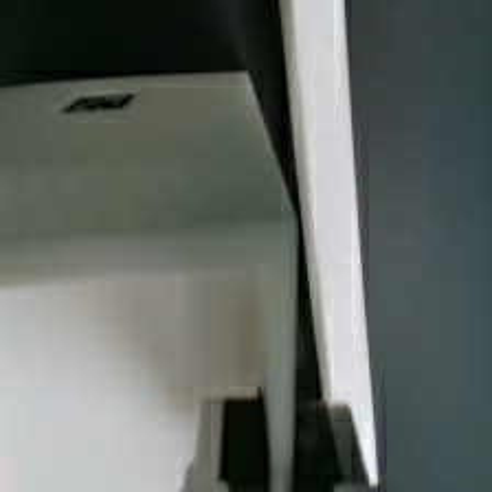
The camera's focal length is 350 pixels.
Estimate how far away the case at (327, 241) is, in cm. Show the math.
Actual span ≈ 2.5 cm
Edge pixels: (307, 243), (359, 239)
Span in pixels = sqrt((359 - 307)^2 + (243 - 239)^2) = 52 px
Depth = focal length * actual span / span in pixels = 350 * 2.5 / 52 = 16.8 cm
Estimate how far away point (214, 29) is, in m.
0.17
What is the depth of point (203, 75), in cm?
16.8
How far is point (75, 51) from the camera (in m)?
0.16
